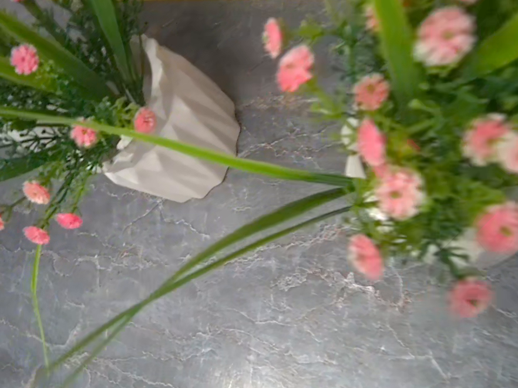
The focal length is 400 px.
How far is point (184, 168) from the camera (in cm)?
26.0
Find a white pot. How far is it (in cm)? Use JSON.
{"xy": [194, 109], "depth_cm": 25.1}
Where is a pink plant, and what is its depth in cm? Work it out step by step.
Pixel: (444, 36)
Endpoints: (417, 36), (474, 36)
Apparent size = 474 - 417 = 57 px
Real size ≈ 1.2 cm
Depth = focal length × real size / apparent size = 400 × 1.2 / 57 = 8.4 cm
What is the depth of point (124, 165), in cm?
23.9
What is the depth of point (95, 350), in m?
0.32
